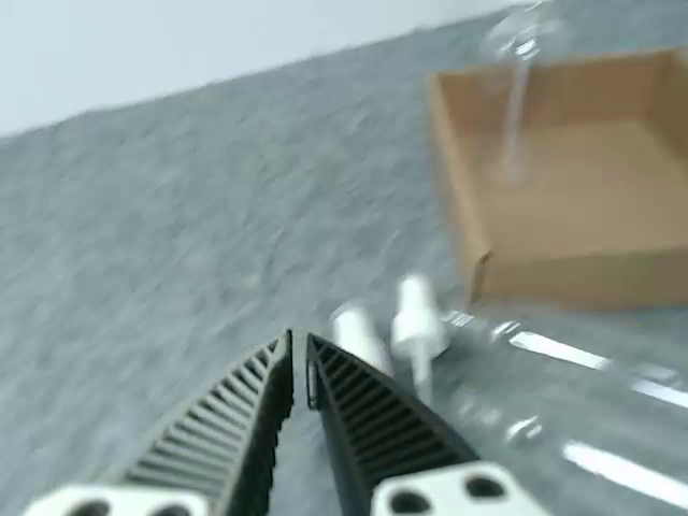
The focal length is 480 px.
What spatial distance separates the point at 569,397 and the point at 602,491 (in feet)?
0.134

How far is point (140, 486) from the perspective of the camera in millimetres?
75

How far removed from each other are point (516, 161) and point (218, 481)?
1.105 feet

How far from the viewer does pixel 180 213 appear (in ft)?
1.147

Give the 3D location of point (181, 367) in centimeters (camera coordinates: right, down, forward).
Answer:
(-8.9, 5.7, 26.6)

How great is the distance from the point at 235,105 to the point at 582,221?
0.307m

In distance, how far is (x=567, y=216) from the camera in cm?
32.0

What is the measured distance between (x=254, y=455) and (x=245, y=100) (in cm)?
41.2

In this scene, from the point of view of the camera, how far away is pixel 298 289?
0.290 m

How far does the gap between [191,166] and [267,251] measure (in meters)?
0.123

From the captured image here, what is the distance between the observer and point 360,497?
77mm

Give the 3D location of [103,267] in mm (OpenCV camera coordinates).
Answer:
(-159, 3, 322)

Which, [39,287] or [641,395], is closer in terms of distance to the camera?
[641,395]

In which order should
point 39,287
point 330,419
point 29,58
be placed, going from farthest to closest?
point 29,58 > point 39,287 > point 330,419

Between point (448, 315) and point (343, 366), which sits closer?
point (343, 366)

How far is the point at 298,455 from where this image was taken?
0.225 meters

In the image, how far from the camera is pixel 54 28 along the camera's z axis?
471 mm

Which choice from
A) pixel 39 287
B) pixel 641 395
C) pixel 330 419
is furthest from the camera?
pixel 39 287

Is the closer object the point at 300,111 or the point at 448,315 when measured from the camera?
the point at 448,315

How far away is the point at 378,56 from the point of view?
0.489 meters

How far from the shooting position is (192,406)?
96 mm

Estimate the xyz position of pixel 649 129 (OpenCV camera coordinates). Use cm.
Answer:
(22.8, -9.9, 36.0)

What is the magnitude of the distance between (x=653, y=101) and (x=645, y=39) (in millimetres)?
163
